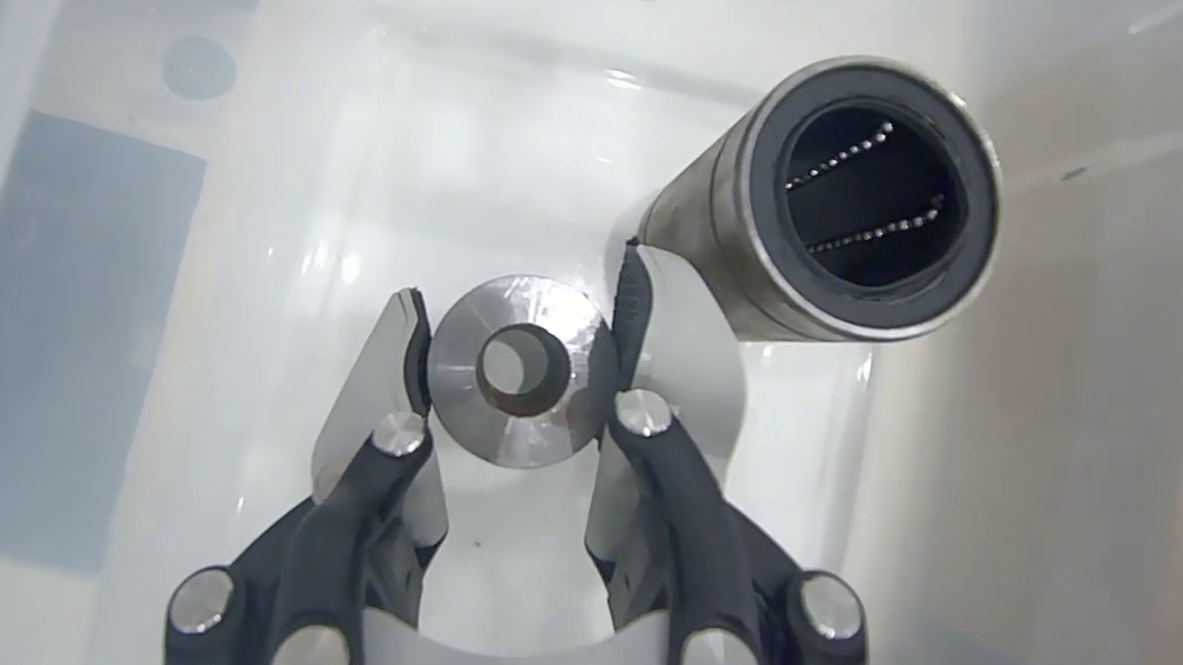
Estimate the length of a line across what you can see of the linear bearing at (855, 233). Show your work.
Physical size ≈ 4.9 cm
Opposite edges: (745, 114), (939, 323)
Size in the image = √((939 − 745)² + (323 − 114)²) = 285 px
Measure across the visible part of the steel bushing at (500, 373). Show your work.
Physical size ≈ 3.4 cm
Opposite edges: (427, 379), (602, 366)
Size in the image = √((602 − 427)² + (379 − 366)²) = 175 px
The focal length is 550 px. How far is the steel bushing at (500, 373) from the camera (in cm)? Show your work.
Distance = focal length × physical size / size in the image = 550 × 3.4 / 175 = 10.7 cm
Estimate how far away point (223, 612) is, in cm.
6.5
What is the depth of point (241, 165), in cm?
15.2
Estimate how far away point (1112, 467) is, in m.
0.093
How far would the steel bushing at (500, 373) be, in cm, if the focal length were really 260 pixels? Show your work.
Distance = focal length × physical size / size in the image = 260 × 3.4 / 175 = 5.1 cm
